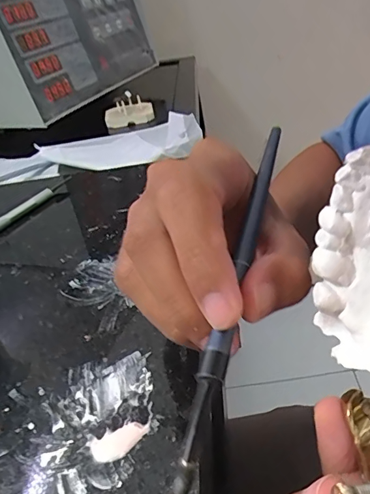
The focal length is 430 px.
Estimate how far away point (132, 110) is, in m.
0.58
